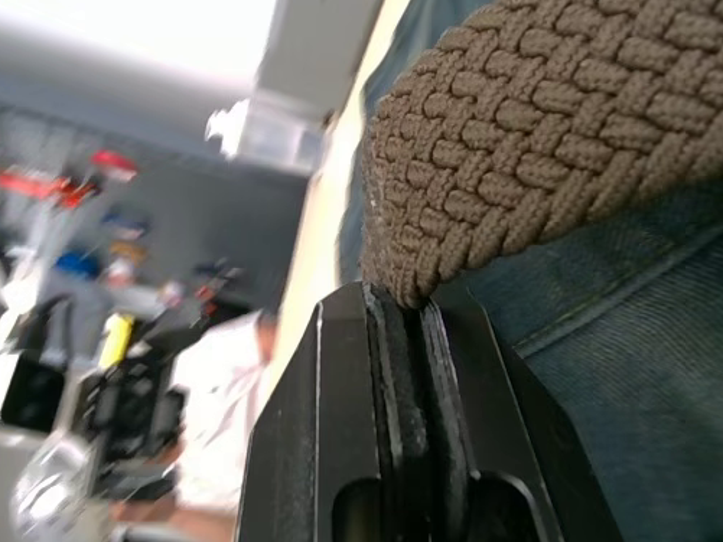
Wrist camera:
What's the z-distance of the spot at pixel <541, 165> from the camera, in inches? Answer in a sentence.

The distance between the lens and the spot at pixel <541, 165> is 3 inches.

At what distance from the camera does the spot at pixel <689, 369> appear, in inches? Answer in a sentence.

Relative to the camera, the spot at pixel <689, 369> sits at a depth of 5 inches.

What's the range from the camera to the spot at pixel <627, 287>, in inches? Answer in a sentence.

Measured from the camera, the spot at pixel <627, 287> is 5 inches away.

I need to know: is the spot at pixel <671, 339> nearer the camera than the spot at pixel <580, 95> is?

No.

Can you tell me which is farther away, the belt seen at <579, 114> or the spot at pixel <660, 372>? Answer in a sentence.

Depth comparison of the belt seen at <579, 114> and the spot at pixel <660, 372>: the farther is the spot at pixel <660, 372>.

Can you estimate how far the spot at pixel <689, 369> is from the belt seen at <579, 114>, in inches? Answer in a sentence.

The straight-line distance between the belt seen at <579, 114> and the spot at pixel <689, 369> is 3 inches.

Find the real distance, not the image one, between the spot at pixel <703, 68> and the spot at pixel <660, 372>. Use inches. Answer in a sentence.

The straight-line distance between the spot at pixel <703, 68> and the spot at pixel <660, 372> is 3 inches.

